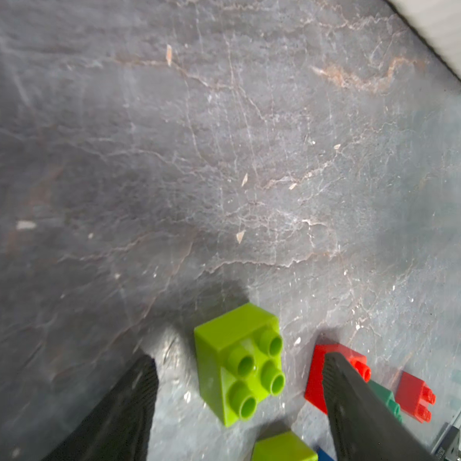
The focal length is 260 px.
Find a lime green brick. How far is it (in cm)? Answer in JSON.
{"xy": [239, 343], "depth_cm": 9.9}
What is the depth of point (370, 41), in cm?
17.6
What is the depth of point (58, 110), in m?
0.07
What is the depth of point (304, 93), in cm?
13.9
